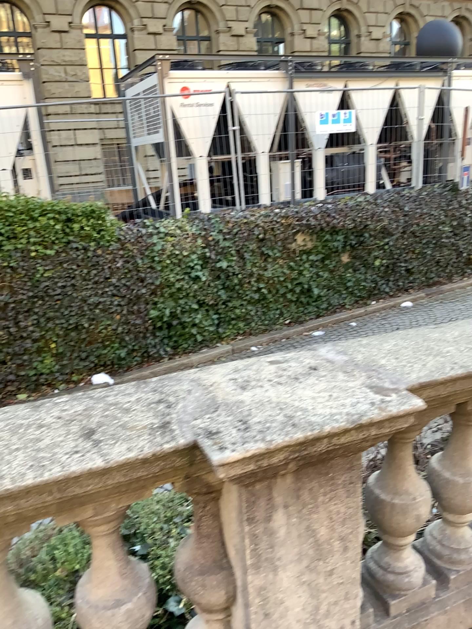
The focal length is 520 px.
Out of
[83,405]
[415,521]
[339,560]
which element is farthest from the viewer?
[415,521]

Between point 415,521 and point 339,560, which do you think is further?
point 415,521

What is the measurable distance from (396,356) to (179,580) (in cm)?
82

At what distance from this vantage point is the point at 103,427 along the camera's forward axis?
1077 millimetres

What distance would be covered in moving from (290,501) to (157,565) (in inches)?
44.3

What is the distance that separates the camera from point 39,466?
96 cm

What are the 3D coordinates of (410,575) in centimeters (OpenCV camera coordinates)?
(56, 86, 168)

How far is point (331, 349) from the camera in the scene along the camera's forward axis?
1482 millimetres

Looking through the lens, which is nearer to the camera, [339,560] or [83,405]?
[83,405]

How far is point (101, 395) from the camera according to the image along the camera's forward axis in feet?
4.03

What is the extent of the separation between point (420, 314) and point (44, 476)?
1.35 meters

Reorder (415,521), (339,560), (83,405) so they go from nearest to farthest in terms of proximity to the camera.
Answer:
(83,405) < (339,560) < (415,521)

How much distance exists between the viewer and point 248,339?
166 cm

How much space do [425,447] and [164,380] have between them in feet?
3.39

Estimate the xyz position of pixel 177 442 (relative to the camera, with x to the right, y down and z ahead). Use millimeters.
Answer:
(-116, 270, 1044)

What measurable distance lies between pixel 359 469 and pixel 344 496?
0.08 metres

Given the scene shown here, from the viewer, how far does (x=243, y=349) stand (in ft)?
5.09

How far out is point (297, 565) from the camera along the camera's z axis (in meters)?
1.30

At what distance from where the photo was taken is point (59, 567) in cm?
224

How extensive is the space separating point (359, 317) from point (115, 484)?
1.03 metres

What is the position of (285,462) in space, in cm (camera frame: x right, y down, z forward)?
(11, 34, 116)

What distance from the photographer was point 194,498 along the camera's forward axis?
4.11 feet
